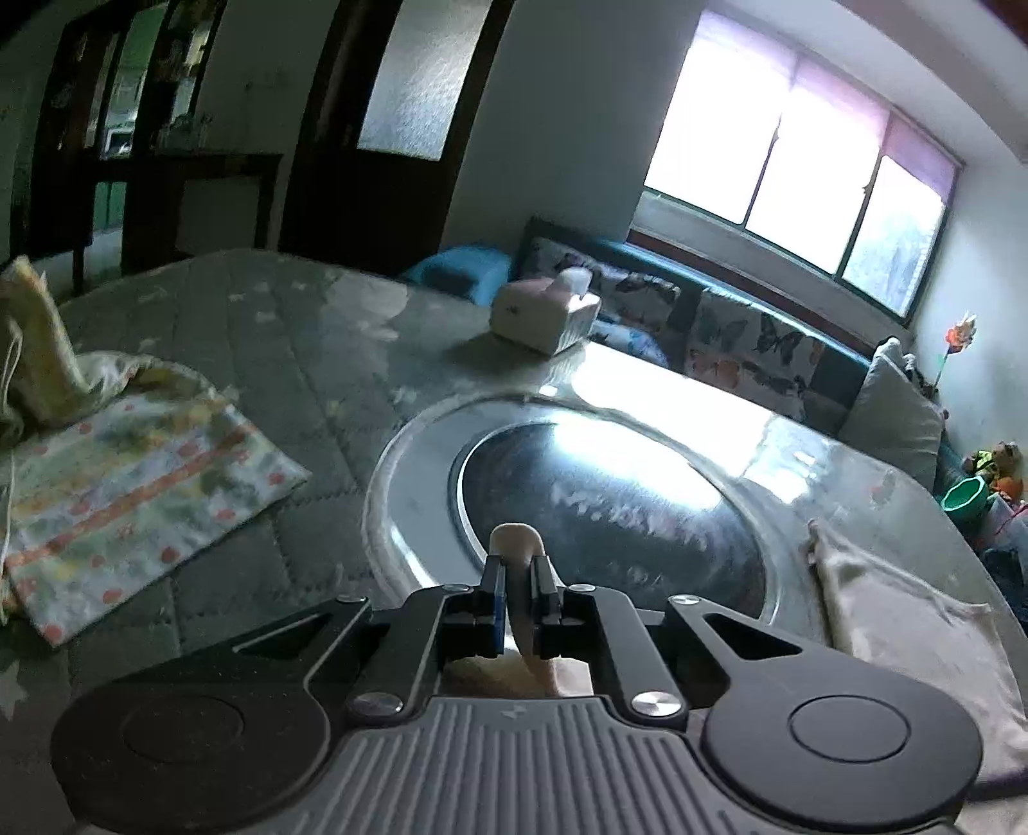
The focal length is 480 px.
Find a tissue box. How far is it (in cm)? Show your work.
Position in the image: (547, 320)
Edge pixels: (529, 346), (553, 289)
Size in the image = sqrt((553 - 529)^2 + (346 - 289)^2) = 62 px
Actual size: about 6.7 cm
Depth = focal length * actual size / size in the image = 480 * 6.7 / 62 = 51.9 cm
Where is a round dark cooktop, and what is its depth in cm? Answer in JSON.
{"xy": [622, 514], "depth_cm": 30.1}
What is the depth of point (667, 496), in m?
0.336
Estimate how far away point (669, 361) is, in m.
1.775
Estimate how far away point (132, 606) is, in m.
0.139
